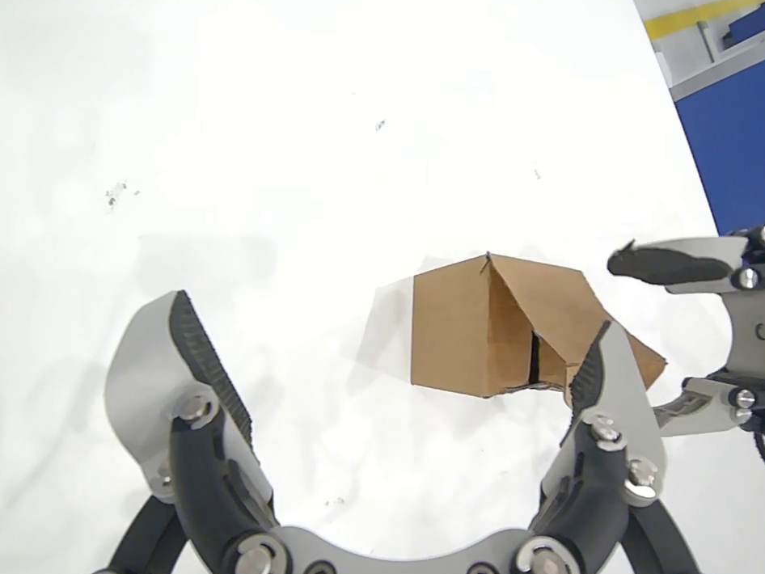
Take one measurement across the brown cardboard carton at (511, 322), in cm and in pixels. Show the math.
Real span ≈ 7.4 cm
Edge pixels: (509, 391), (514, 258)
Apparent span = sqrt((514 - 509)^2 + (391 - 258)^2) = 133 px
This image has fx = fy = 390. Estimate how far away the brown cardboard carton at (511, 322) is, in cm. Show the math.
Depth = focal length * real span / apparent span = 390 * 7.4 / 133 = 21.7 cm
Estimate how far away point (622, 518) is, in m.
0.070
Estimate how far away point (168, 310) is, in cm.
9.0
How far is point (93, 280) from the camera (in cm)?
19.5
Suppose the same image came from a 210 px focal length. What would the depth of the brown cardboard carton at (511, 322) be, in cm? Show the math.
Depth = focal length * real span / apparent span = 210 * 7.4 / 133 = 11.7 cm
